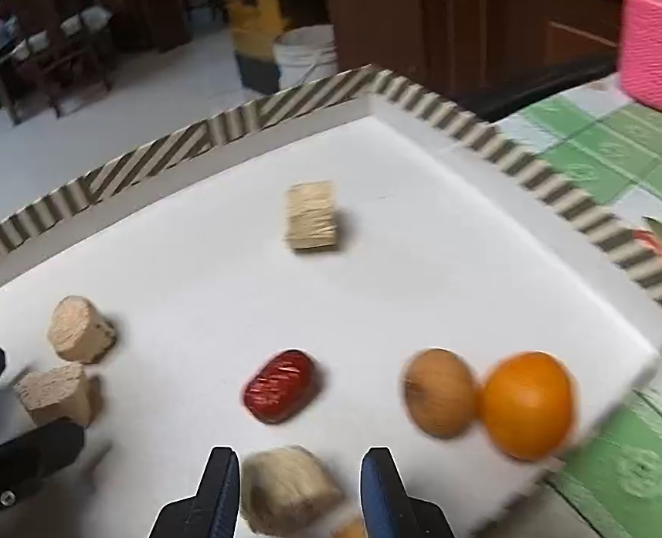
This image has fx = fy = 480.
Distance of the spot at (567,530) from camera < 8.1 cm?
No
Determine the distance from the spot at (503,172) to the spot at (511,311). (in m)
0.074 m
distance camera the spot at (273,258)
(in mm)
219 mm
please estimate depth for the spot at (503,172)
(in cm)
22.5 cm
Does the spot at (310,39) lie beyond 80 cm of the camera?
Yes
